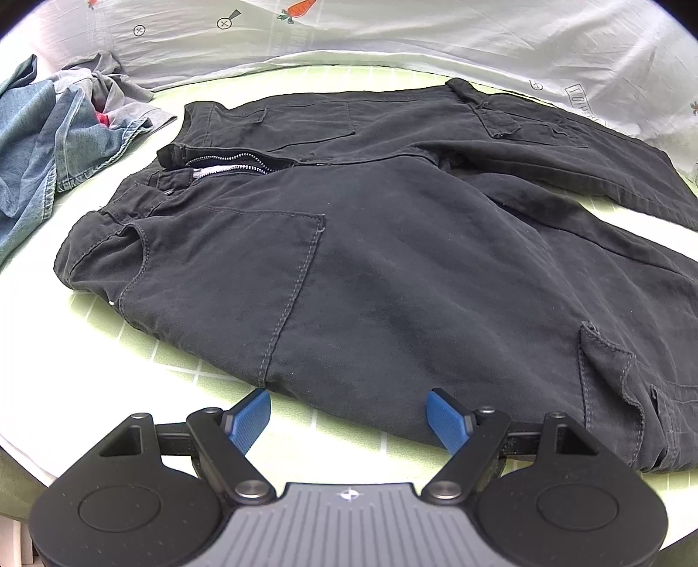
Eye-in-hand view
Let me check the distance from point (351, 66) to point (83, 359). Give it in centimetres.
roughly 58.4 centimetres

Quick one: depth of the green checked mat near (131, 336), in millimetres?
Depth: 190 millimetres.

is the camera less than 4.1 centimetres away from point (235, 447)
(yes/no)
no

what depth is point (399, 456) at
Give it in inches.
The depth is 6.2 inches.

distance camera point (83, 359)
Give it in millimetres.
I'd say 180 millimetres.

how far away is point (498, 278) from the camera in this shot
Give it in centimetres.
Somewhere near 17.3 centimetres.

